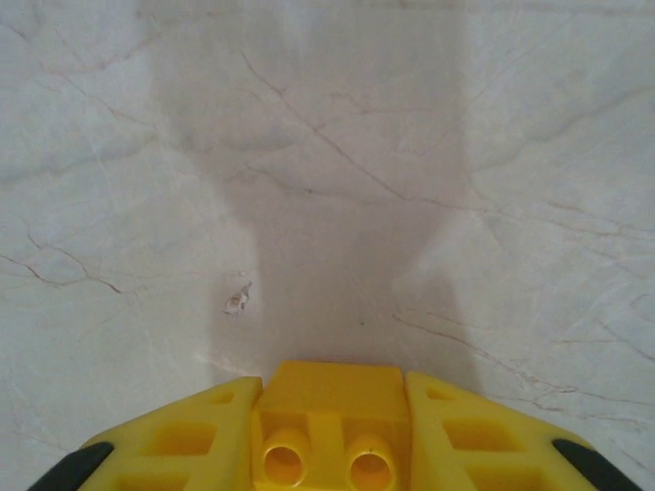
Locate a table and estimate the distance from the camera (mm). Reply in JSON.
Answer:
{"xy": [328, 153], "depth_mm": 109}

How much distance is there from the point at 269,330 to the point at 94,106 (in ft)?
0.28

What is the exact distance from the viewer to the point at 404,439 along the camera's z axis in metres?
0.06

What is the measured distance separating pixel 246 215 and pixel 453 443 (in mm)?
76

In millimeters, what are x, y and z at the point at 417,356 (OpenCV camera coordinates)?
(25, 29, 107)

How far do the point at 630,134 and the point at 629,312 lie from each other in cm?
4.4

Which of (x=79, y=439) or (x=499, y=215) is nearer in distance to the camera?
(x=499, y=215)

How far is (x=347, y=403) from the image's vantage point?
8.2 cm

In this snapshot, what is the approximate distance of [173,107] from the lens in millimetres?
116

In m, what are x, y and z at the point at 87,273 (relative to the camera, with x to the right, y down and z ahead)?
(-0.072, 0.008, 0.122)

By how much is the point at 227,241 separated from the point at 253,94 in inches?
1.65

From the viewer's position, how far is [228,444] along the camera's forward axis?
6.3 cm

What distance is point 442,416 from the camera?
0.231 ft

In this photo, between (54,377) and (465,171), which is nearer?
(465,171)

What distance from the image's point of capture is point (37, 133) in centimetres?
12.4

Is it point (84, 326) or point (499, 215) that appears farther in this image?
point (84, 326)

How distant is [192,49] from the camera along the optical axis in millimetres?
114

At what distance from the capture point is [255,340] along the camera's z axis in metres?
0.11
